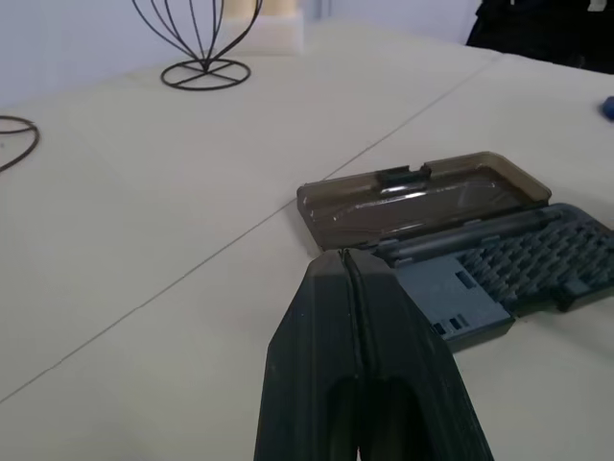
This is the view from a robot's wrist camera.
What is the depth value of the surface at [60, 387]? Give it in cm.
Approx. 19.2 cm
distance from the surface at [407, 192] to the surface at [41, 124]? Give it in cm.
Approx. 39.9 cm
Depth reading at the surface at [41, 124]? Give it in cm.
Approx. 41.4 cm
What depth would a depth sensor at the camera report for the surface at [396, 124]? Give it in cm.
Approx. 42.3 cm
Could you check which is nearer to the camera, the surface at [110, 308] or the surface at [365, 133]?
The surface at [110, 308]
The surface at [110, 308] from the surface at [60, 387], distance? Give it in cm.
Approx. 5.0 cm
